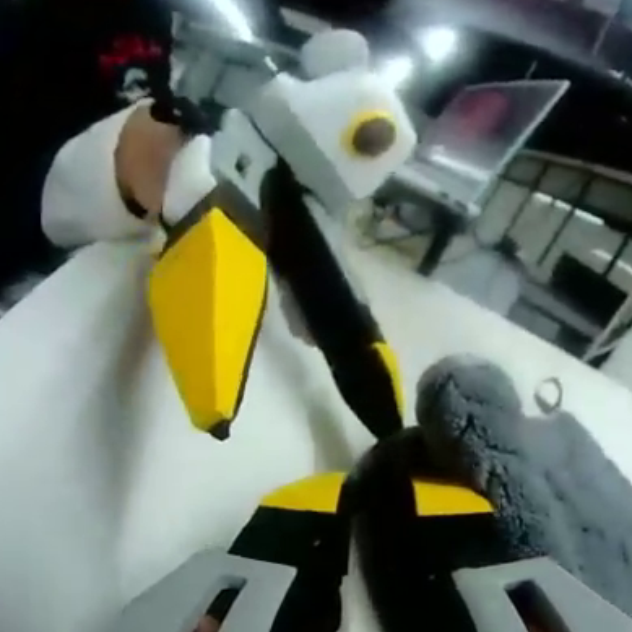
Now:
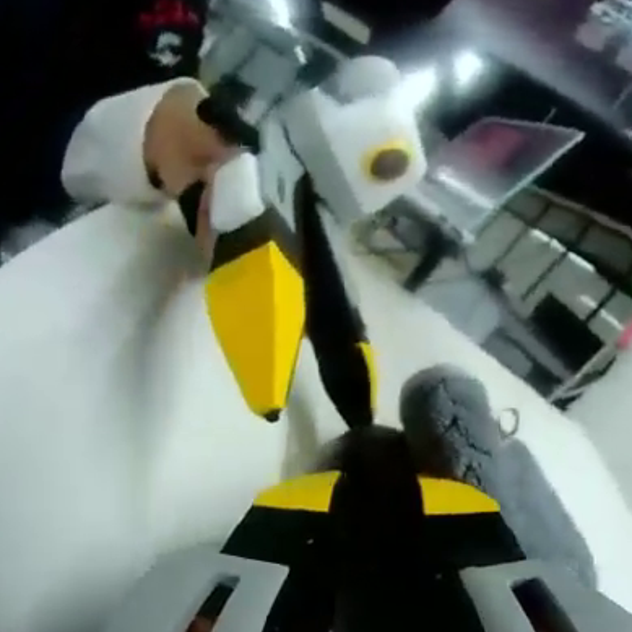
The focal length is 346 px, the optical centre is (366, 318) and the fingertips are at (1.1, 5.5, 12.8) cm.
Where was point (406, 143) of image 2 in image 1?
[389, 113]
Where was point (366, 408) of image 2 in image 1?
[393, 413]
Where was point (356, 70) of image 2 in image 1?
[321, 47]
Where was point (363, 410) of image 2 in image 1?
[390, 415]
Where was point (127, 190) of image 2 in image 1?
[111, 226]
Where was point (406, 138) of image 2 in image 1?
[388, 108]
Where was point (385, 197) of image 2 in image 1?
[376, 177]
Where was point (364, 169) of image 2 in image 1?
[346, 145]
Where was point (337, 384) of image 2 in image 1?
[353, 391]
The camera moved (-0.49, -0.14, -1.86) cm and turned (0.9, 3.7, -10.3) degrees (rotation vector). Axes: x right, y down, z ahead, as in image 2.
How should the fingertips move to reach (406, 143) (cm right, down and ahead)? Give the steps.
Same point in image 1: (389, 113)
Lens distortion: too large to triangulate
Estimated depth ~ 16.6 cm
Right of the camera ~ 2.2 cm
Down from the camera ~ -9.3 cm
From the fingertips = (right, down, depth) - fingertips = (2.2, -9.3, 16.6) - (1.1, 5.5, 12.8) = (1.1, -14.8, 3.8) cm
Would closing now pinch that exact spot? no
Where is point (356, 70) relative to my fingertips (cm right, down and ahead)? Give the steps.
Same point in image 1: (321, 47)
Lens distortion: too large to triangulate
Estimated depth ~ 14.8 cm
Right of the camera ~ -0.5 cm
Down from the camera ~ -13.1 cm
From the fingertips = (right, down, depth) - fingertips = (-0.5, -13.1, 14.8) - (1.1, 5.5, 12.8) = (-1.6, -18.6, 2.0) cm
Would closing now pinch that exact spot? no
